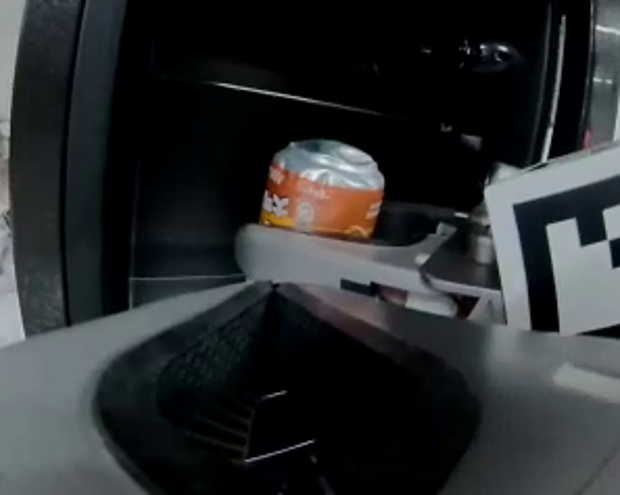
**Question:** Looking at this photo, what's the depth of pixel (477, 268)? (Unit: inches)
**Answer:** 4.8 inches

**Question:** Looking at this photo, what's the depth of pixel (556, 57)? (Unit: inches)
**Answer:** 8.7 inches

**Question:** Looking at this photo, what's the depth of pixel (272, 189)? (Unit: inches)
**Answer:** 6.6 inches

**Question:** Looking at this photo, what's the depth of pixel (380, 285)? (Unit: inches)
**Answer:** 5.4 inches

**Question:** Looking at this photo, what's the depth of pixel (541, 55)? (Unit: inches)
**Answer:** 8.5 inches

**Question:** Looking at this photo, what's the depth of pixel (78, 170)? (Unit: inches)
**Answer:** 3.6 inches

